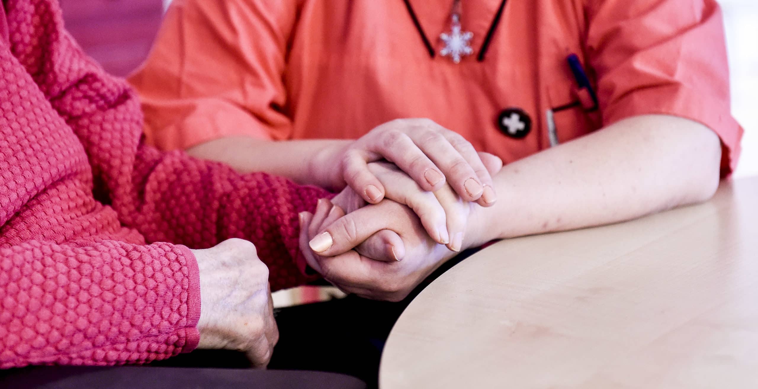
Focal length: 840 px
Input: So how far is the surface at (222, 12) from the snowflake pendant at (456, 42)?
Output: Approximately 238 mm.
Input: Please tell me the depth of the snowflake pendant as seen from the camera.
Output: Approximately 805 mm.
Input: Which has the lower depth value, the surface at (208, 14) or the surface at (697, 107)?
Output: The surface at (697, 107).
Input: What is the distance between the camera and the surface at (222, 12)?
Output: Approximately 846 mm.
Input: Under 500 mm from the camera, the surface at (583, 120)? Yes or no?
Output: No.
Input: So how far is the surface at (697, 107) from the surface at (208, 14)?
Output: Approximately 474 mm.
